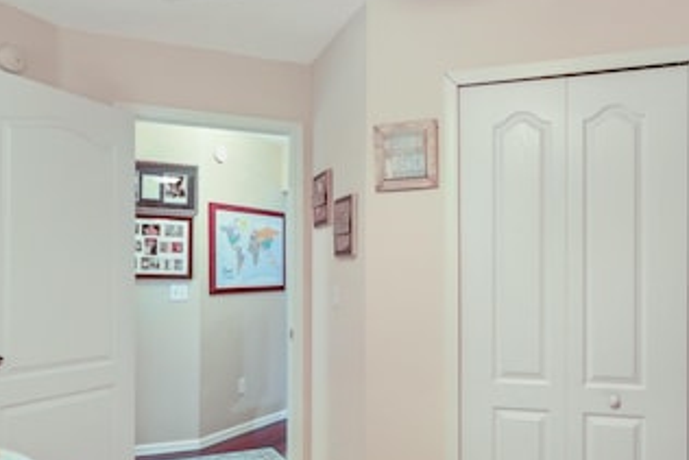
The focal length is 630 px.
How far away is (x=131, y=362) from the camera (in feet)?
10.8

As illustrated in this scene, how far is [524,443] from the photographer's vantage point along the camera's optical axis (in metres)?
2.32

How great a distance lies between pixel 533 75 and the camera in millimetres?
2361

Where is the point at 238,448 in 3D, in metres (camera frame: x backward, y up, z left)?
(-4.67, -1.58, 0.73)

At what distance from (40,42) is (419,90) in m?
1.80

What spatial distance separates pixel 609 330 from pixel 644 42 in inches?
41.8

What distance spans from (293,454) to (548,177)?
2.14 meters

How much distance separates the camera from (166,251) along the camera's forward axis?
15.5ft

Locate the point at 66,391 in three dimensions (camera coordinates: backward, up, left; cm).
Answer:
(-294, -70, 115)

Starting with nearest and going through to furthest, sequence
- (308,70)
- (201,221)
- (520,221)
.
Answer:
(520,221) < (308,70) < (201,221)

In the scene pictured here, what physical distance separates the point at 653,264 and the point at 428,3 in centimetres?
137

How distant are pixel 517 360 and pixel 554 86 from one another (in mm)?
1067

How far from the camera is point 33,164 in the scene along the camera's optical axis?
9.51ft

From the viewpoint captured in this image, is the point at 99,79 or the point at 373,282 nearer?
the point at 373,282

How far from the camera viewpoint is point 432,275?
8.27 ft

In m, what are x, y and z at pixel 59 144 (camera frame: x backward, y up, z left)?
(-3.00, 0.34, 1.16)

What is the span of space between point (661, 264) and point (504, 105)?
2.81ft

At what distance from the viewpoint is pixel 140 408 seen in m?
4.53

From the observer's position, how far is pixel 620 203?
2.18 metres

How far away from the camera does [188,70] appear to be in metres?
3.46

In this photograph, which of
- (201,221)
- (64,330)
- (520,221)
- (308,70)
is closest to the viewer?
(520,221)

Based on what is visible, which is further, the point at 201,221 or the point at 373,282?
the point at 201,221

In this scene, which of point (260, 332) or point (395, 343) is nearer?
point (395, 343)
